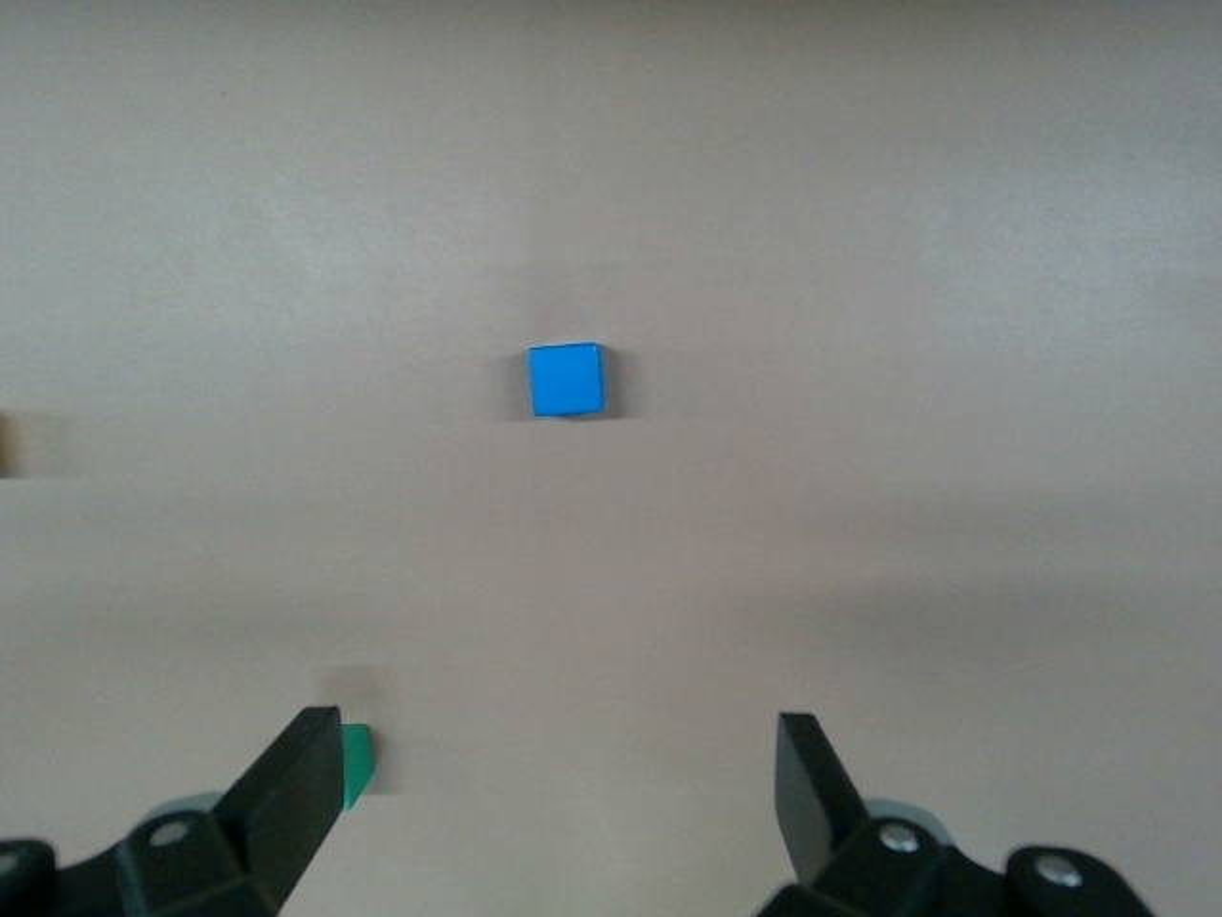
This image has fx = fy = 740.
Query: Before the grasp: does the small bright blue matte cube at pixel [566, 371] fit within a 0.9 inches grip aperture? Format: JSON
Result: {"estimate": false}
